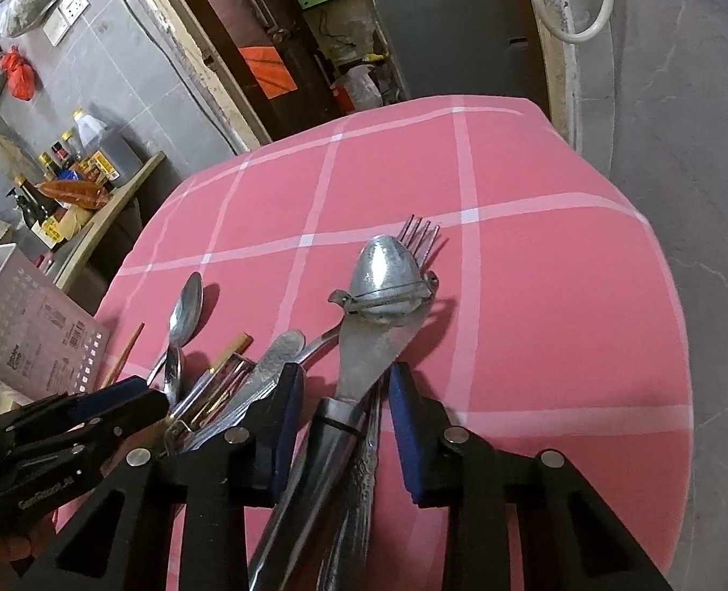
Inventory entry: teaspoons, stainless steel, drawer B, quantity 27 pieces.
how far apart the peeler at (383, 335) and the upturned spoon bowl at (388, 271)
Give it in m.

around 0.03 metres

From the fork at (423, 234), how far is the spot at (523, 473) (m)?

around 0.12 metres

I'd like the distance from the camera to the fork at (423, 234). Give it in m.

around 0.16 metres

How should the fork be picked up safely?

Hold it by the handle and keep the tines pointed away from people.

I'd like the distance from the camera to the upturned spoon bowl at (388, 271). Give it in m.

around 0.14 metres

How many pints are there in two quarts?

Four pints

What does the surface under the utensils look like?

Pink with pale crossing lines

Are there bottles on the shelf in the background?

Yes, several bottles are standing on the shelf.

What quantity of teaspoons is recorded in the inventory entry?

27 pieces

